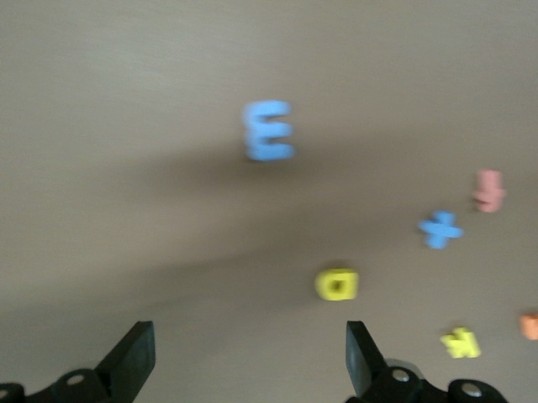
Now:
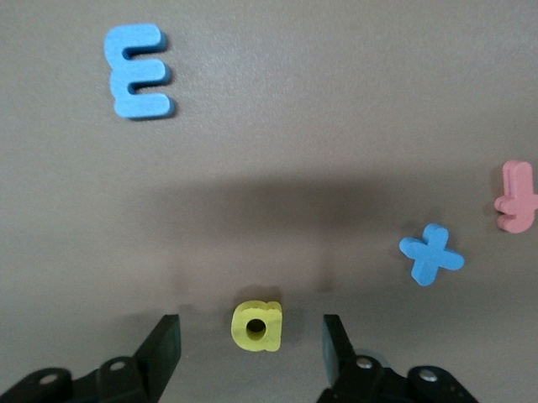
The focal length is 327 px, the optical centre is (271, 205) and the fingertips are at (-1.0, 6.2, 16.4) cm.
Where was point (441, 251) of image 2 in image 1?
[446, 226]
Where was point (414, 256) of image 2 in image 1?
[428, 231]
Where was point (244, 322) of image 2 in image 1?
[327, 283]
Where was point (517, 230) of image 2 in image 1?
[489, 210]
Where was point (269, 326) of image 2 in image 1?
[345, 283]
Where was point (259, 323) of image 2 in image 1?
[338, 282]
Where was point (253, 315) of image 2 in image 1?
[333, 278]
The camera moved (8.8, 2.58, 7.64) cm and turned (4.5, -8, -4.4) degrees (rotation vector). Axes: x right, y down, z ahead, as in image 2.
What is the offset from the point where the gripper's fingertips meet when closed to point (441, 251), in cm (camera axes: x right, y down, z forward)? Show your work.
In image 1: (446, 226)
Lens distortion: small
With the camera's turn undone = (446, 226) rotated by (-4.5, 8, 4.4) degrees = (509, 272)
Disparity in x = 509 - 441 = 68 px
Pixels from centre = 509 - 271 = 238 px
Depth = (focal length * move right - pixels from centre * move ahead) / disparity = (327 * 8.8 - 238 * 7.64) / 68 = (2877.6 - 1818.32) / 68 = 1059.28 / 68 = 15.6 cm
Right of the camera = (x - centre x) * depth / focal length = (441 - 271) * 15.6 / 327 = 8.1 cm
Down from the camera = (y - centre y) * depth / focal length = (251 - 205) * 15.6 / 327 = 2.2 cm
Offset = (right, down, depth) - fingertips = (8.1, 2.2, 15.6) - (-1.0, 6.2, 16.4) = (9.1, -4.0, -0.8) cm
Would the fingertips close on that exact spot? no
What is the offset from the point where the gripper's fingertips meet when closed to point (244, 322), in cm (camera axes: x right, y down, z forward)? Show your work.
In image 1: (327, 283)
Lens distortion: small
With the camera's turn undone = (327, 283) rotated by (-4.5, 8, 4.4) degrees = (370, 320)
Disparity in x = 370 - 244 = 126 px
Pixels from centre = 370 - 271 = 99 px
Depth = (focal length * move right - pixels from centre * move ahead) / disparity = (327 * 8.8 - 99 * 7.64) / 126 = (2877.6 - 756.36) / 126 = 2121.24 / 126 = 16.8 cm
Right of the camera = (x - centre x) * depth / focal length = (244 - 271) * 16.8 / 327 = -1.4 cm
Down from the camera = (y - centre y) * depth / focal length = (322 - 205) * 16.8 / 327 = 6.0 cm
Offset = (right, down, depth) - fingertips = (-1.4, 6.0, 16.8) - (-1.0, 6.2, 16.4) = (-0.4, -0.2, 0.4) cm
Would the fingertips close on that exact spot? yes
